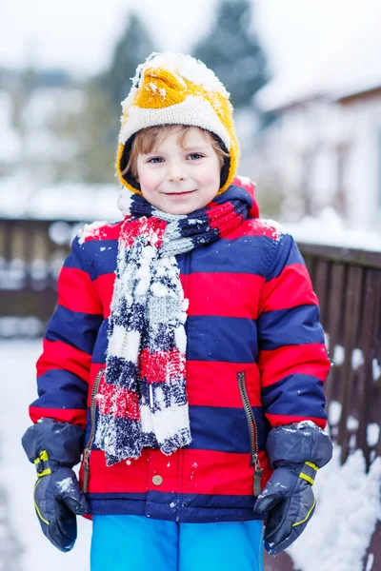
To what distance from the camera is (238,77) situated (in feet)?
131

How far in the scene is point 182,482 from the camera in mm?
1989

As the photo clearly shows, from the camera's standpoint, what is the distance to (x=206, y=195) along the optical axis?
2164 millimetres

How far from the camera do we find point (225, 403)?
202cm

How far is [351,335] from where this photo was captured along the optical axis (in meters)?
2.89

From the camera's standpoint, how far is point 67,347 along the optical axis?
2205 millimetres

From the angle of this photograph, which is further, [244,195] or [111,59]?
[111,59]

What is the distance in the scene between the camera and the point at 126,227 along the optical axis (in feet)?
7.20

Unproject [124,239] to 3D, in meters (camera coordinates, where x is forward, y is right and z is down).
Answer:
(2.17, -0.18, -0.12)

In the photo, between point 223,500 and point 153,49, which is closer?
point 223,500

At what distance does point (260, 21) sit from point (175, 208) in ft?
136

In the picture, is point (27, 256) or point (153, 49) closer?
point (27, 256)

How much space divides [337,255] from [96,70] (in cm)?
4109

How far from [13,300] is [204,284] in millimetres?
6561

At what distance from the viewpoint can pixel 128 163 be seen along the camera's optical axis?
91.0 inches

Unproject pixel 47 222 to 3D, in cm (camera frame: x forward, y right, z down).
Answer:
(852, -151, -67)

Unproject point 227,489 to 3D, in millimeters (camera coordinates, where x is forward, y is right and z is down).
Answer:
(2000, 91, 505)

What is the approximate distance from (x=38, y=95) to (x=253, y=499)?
45957 mm

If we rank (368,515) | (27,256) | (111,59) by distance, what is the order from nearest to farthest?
(368,515) < (27,256) < (111,59)

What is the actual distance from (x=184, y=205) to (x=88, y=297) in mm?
370

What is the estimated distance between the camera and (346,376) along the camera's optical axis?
2936 mm

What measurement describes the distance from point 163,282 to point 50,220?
668 centimetres

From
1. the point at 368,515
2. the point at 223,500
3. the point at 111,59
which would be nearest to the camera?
the point at 223,500
